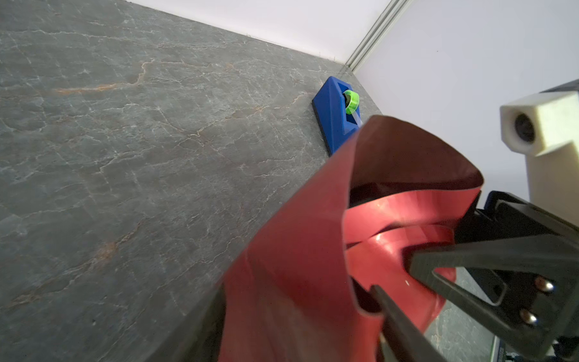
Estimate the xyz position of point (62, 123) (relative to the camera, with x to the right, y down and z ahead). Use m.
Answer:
(-0.218, -0.052, 0.208)

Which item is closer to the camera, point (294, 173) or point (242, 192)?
point (242, 192)

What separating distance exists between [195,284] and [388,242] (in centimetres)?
16.8

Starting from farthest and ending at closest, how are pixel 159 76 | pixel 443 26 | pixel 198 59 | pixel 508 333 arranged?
pixel 443 26 → pixel 198 59 → pixel 159 76 → pixel 508 333

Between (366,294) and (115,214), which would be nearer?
(366,294)

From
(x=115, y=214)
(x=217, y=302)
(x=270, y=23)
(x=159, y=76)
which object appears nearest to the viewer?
(x=217, y=302)

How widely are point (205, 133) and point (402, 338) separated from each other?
0.284 metres

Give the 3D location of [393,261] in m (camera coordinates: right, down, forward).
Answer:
(0.071, 0.051, 0.149)

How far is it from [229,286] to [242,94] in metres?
0.333

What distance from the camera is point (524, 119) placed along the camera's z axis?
0.463ft

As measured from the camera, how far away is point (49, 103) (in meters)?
0.211

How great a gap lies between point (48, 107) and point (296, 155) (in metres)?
0.287

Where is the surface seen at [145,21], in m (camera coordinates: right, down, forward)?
(-0.224, -0.232, 0.335)

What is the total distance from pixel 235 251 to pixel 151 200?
0.096 metres

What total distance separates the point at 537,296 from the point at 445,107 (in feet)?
1.980

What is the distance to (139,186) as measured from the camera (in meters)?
0.215

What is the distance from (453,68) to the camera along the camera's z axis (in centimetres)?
57.1

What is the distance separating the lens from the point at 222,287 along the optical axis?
93 mm

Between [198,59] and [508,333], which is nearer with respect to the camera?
[508,333]

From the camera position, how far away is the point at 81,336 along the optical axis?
0.495ft

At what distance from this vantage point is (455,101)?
1.872 ft

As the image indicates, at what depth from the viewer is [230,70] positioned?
1.256 feet

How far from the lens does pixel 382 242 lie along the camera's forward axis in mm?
150
